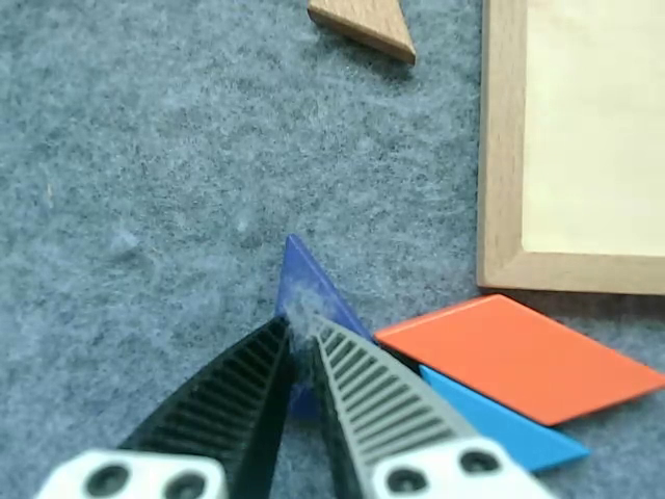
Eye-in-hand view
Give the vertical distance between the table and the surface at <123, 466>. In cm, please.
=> 5.9 cm
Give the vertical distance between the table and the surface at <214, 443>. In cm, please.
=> 4.8 cm
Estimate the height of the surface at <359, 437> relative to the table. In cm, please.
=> 4.7 cm
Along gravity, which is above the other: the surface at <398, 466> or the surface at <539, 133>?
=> The surface at <398, 466>
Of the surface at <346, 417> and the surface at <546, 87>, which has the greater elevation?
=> The surface at <346, 417>
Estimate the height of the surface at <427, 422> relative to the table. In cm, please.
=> 4.4 cm
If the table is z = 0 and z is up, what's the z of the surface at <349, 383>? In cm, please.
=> 3.3 cm
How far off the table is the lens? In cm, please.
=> 13.1 cm
